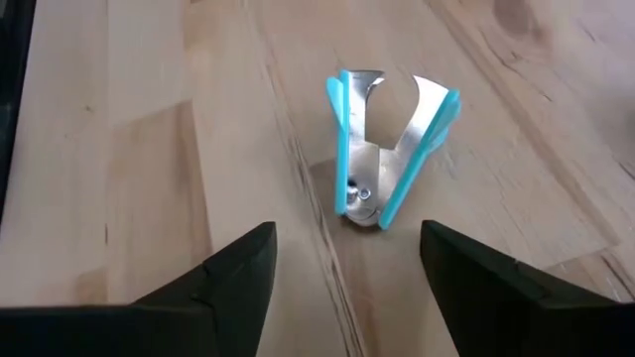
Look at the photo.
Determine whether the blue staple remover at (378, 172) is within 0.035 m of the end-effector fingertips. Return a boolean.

true

